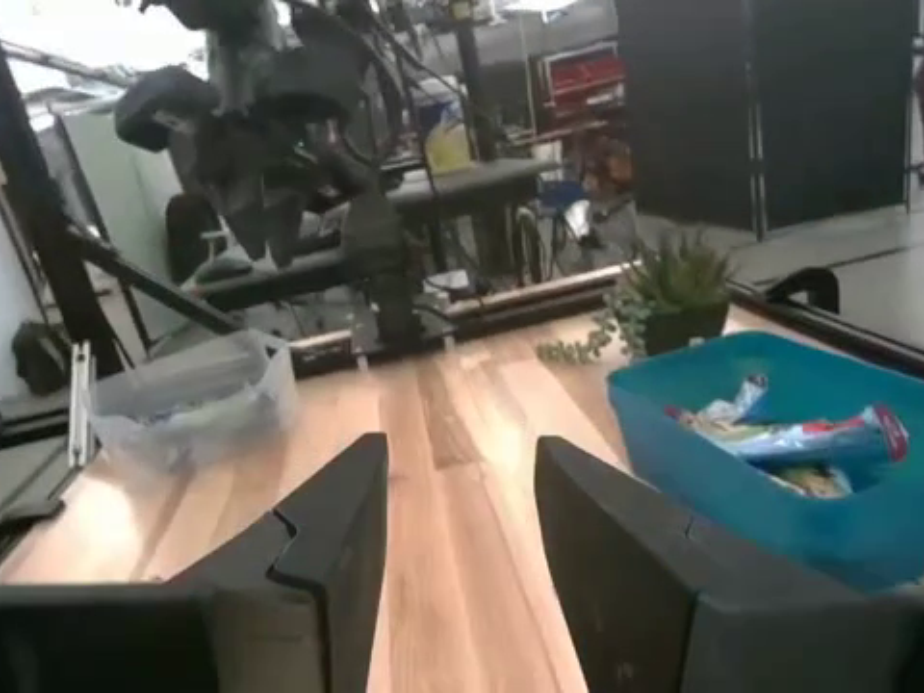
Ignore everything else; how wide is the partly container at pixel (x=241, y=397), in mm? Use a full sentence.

The span of the partly container at pixel (x=241, y=397) from edge to edge is 187 millimeters.

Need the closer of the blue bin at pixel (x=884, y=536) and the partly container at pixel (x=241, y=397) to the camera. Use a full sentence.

Of the blue bin at pixel (x=884, y=536) and the partly container at pixel (x=241, y=397), the one in front from the camera's view is the blue bin.

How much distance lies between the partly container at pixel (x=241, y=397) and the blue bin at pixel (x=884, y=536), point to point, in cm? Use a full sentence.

The actual distance between the partly container at pixel (x=241, y=397) and the blue bin at pixel (x=884, y=536) is close to 50.0 centimeters.

